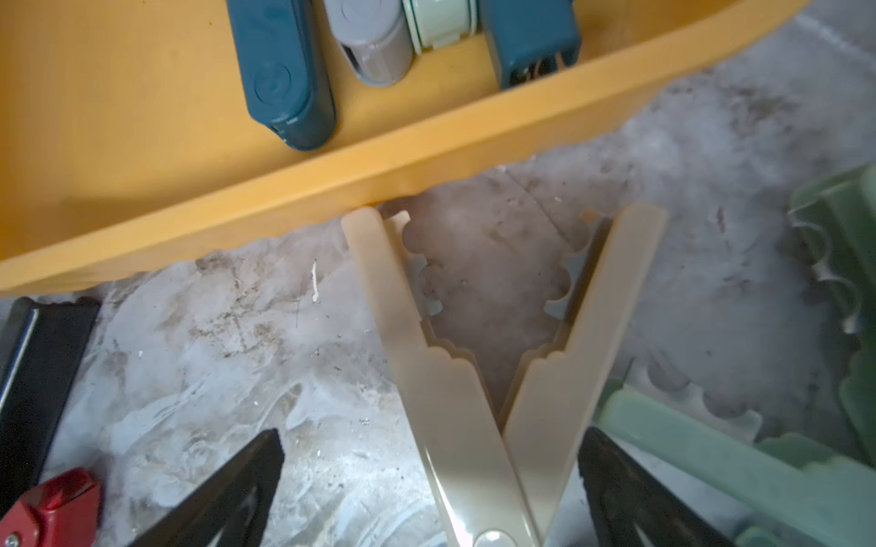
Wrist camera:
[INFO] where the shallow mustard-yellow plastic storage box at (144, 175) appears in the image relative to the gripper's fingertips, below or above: Above.
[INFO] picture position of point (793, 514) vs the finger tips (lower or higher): Lower.
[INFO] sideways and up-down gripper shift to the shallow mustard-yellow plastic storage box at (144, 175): 6.4 inches left and 2.2 inches up.
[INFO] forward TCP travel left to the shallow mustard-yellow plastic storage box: 4.4 inches.
